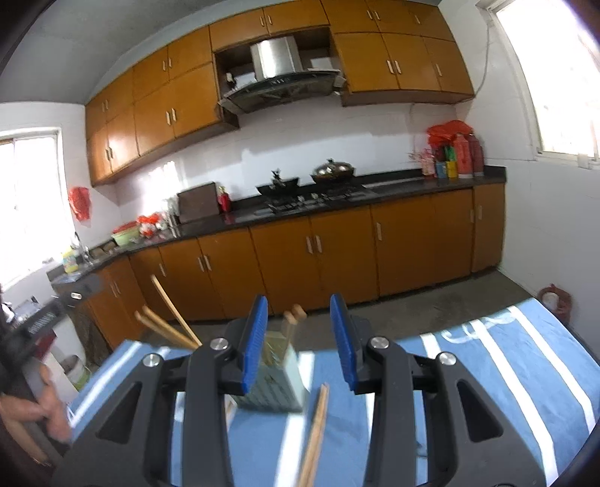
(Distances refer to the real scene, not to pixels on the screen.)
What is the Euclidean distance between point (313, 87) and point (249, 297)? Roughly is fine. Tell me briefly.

The straight-line distance between point (313, 87) and point (249, 297) is 1.6 metres.

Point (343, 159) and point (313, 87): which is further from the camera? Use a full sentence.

Of point (343, 159) and point (313, 87), the more remote from the camera is point (343, 159).

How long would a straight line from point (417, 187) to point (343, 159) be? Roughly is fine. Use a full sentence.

A string stretched from point (417, 187) to point (343, 159) would measure 0.7 metres.

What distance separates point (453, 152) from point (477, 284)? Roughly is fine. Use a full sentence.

The direct distance between point (453, 152) and point (477, 284) works out to 1.1 metres.

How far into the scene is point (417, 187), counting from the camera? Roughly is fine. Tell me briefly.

Point (417, 187) sits 1.3 metres from the camera.

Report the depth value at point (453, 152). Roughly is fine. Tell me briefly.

Point (453, 152) is at a depth of 1.4 metres.

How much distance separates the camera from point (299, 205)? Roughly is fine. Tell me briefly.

The camera sees point (299, 205) at a depth of 1.4 metres.

